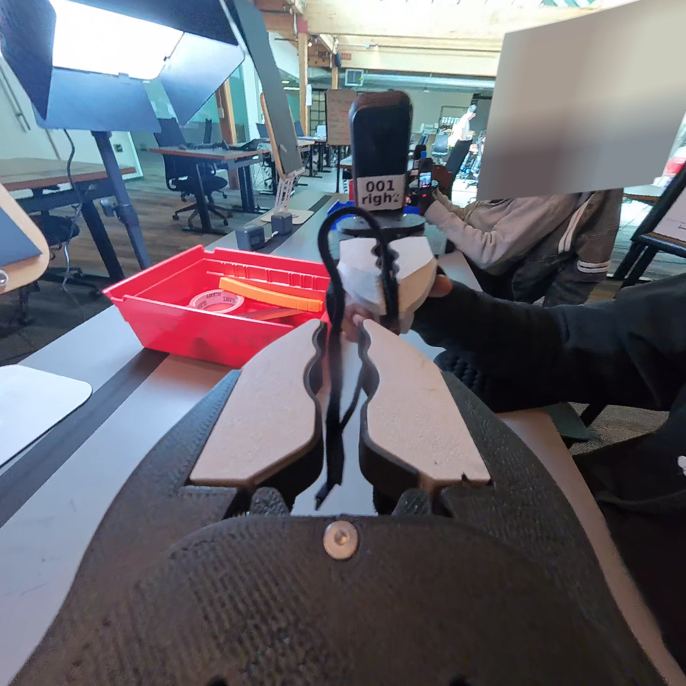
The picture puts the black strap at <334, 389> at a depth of 0.201 m.
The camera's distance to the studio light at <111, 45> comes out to 0.398 m.
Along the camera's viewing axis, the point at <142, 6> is 0.282 m out.
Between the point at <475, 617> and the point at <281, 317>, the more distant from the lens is the point at <281, 317>.
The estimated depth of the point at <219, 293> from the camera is 0.568 m.
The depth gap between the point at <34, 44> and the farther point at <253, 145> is 3.034 m.
